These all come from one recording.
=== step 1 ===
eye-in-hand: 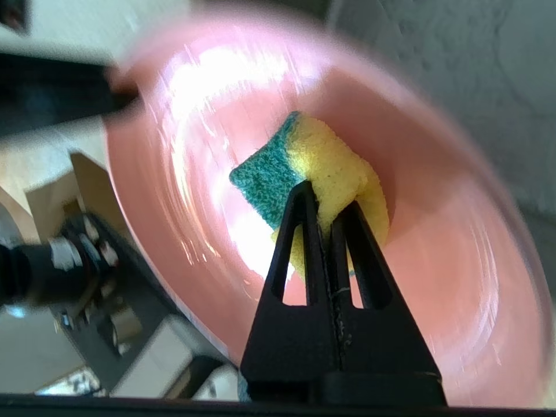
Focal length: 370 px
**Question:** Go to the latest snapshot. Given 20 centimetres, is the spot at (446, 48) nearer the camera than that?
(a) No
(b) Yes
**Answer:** (a) No

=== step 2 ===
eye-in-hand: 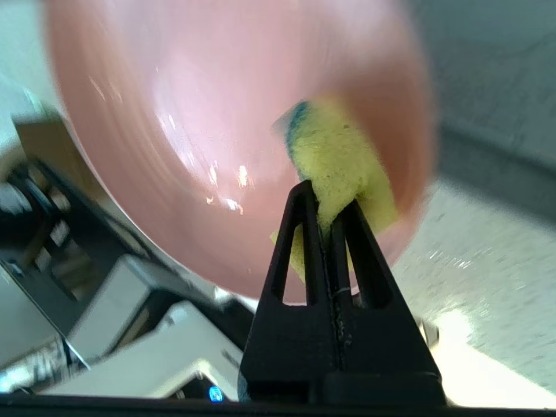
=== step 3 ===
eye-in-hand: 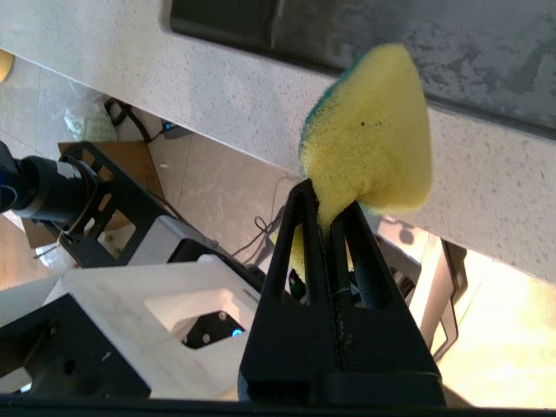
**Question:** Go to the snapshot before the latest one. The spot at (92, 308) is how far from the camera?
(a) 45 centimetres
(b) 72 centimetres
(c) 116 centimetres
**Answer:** (a) 45 centimetres

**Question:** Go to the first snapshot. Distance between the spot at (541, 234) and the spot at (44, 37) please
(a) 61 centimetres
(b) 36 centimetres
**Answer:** (a) 61 centimetres

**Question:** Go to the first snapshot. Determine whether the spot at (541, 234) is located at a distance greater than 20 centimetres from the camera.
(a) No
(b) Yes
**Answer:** (b) Yes

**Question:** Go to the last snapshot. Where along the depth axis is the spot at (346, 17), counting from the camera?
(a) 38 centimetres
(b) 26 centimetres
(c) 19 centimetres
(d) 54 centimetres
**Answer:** (d) 54 centimetres

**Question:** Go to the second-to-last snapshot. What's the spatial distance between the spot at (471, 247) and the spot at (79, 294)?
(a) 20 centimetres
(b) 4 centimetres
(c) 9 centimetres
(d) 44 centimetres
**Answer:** (d) 44 centimetres

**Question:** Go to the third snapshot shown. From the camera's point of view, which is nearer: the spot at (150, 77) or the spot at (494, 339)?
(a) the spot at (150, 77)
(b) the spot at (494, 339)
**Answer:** (a) the spot at (150, 77)

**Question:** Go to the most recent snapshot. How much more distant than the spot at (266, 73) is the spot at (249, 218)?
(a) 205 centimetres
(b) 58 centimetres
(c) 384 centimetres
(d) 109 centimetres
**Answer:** (d) 109 centimetres

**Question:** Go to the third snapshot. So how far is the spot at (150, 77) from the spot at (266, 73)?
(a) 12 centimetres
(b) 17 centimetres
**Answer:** (b) 17 centimetres

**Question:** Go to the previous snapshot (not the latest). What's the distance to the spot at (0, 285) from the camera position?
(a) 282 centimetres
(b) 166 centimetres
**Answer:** (b) 166 centimetres

